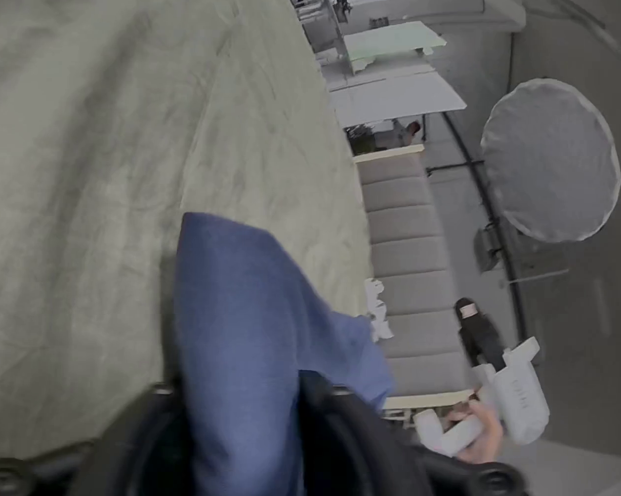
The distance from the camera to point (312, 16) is 11 feet.
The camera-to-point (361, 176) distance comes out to 5 feet.
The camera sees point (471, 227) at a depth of 23 feet.
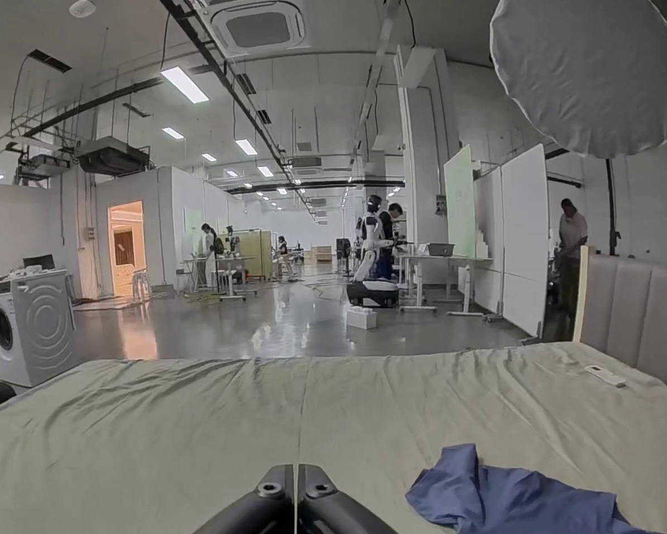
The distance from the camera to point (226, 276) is 20 feet.
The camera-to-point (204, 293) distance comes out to 19 feet.
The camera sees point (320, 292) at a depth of 19 feet.
